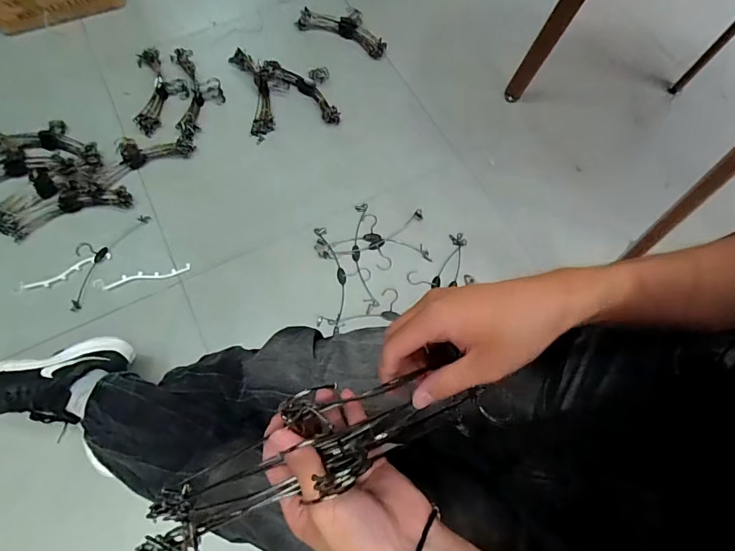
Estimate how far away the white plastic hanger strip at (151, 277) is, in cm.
102.6
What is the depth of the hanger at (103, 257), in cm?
105.0
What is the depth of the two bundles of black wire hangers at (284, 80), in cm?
122.1
